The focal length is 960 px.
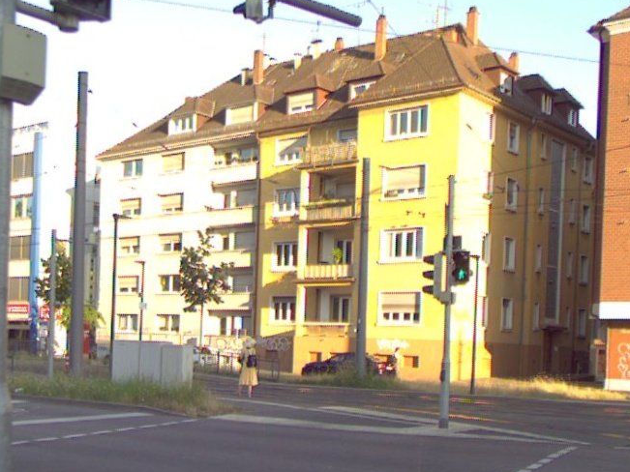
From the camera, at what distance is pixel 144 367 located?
22.0 metres

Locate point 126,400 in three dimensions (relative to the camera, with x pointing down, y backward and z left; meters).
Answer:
(3.26, -19.41, 3.90)

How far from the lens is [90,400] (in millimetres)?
19970

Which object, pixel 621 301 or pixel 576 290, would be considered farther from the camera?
pixel 576 290

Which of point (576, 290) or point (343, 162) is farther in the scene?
point (576, 290)

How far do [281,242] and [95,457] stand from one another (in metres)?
52.7

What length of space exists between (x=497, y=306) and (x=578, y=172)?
43.0 feet

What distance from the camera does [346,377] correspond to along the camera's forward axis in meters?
36.4

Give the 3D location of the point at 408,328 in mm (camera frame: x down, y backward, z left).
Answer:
(4847, -53223, -4909)

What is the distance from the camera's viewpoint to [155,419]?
16.9 m

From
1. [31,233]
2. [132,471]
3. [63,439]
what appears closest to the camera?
[132,471]

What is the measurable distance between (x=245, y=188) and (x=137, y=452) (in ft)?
176

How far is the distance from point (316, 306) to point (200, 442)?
46260mm

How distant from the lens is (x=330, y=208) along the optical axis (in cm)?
5712

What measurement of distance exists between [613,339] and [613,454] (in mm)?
35874

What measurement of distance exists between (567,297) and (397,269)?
1440 centimetres

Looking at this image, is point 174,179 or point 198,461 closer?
point 198,461

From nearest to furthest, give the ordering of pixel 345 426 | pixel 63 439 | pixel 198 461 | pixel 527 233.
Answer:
pixel 198 461 < pixel 63 439 < pixel 345 426 < pixel 527 233

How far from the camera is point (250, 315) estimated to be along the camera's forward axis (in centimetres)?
6438

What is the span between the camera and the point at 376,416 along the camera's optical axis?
1905 centimetres

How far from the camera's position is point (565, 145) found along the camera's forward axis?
63429 mm

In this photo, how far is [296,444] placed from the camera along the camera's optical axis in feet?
45.5

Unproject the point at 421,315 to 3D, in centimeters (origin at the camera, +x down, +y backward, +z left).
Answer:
(419, -5307, -554)
